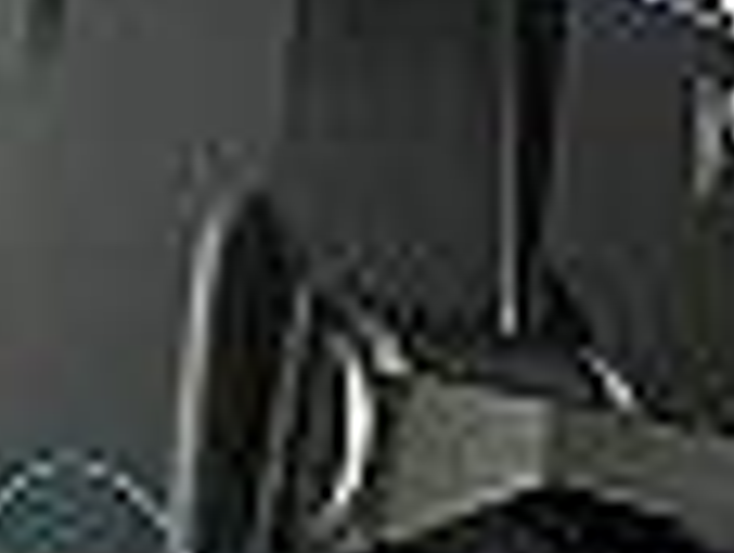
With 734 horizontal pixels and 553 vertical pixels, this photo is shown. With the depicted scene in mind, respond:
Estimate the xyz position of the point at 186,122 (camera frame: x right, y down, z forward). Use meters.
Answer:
(-0.091, -0.077, 0.581)

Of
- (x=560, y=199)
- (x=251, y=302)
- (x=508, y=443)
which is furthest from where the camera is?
(x=560, y=199)

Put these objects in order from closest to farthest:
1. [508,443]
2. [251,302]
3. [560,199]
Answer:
[508,443], [251,302], [560,199]

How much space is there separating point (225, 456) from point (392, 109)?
0.811 feet

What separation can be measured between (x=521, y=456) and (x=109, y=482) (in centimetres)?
20.0

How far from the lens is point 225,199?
58.8cm

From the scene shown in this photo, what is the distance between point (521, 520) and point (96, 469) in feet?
0.645

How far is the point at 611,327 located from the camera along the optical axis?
0.732 metres

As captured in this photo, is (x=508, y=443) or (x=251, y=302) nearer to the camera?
(x=508, y=443)

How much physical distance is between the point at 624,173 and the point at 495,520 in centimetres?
32.5

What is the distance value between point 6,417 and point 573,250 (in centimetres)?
36.3

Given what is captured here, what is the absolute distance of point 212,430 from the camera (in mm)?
559

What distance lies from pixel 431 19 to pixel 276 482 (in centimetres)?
32.1

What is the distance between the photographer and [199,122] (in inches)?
23.01

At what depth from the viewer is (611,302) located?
732 millimetres

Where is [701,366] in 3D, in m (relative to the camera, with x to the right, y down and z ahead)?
(0.223, 0.061, 0.778)

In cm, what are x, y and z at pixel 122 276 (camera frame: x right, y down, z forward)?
(-11.8, 0.0, 55.1)

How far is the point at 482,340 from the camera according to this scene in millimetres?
574

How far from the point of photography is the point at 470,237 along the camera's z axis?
0.709 m

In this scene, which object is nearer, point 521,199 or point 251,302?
point 251,302

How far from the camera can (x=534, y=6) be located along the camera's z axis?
747 millimetres

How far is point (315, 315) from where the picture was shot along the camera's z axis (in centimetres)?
56.7

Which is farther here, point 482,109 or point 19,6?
point 482,109
